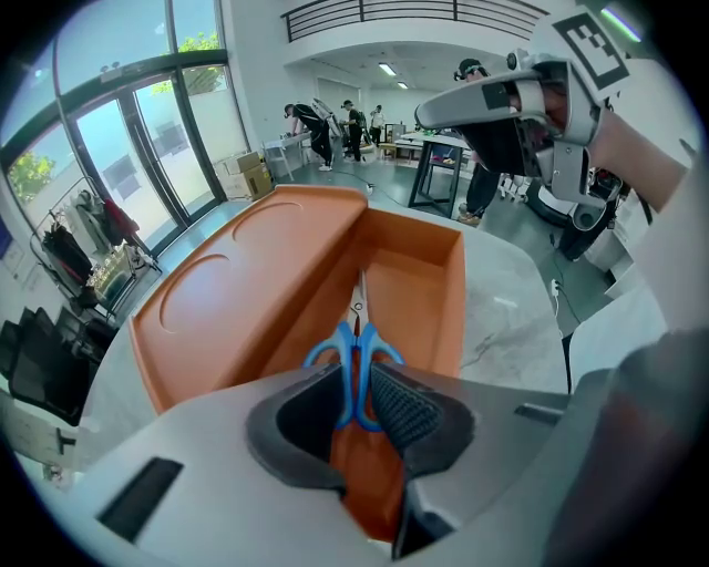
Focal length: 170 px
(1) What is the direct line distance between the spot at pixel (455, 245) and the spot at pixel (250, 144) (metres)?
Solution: 3.843 m
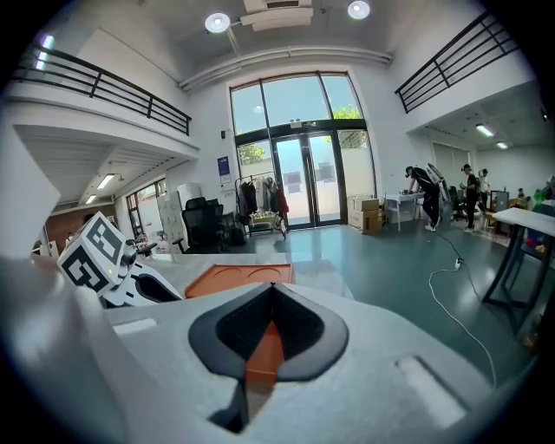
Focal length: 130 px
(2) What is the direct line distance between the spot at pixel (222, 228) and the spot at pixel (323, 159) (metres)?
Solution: 2.776 m
